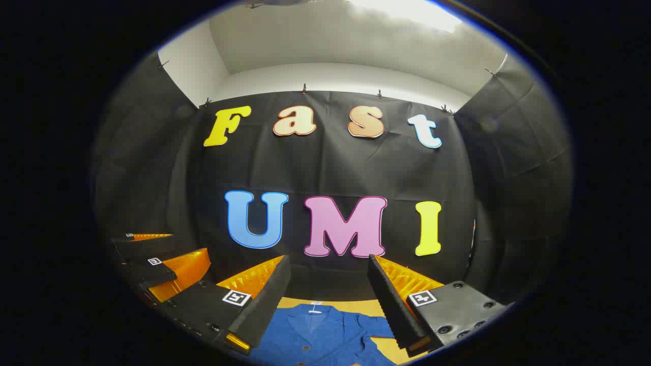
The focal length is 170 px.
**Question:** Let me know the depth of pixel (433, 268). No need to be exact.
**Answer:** 61 cm

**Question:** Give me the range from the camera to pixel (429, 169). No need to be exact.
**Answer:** 77 cm

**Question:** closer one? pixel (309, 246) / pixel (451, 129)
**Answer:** pixel (309, 246)

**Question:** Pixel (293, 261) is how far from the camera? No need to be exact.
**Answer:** 66 cm

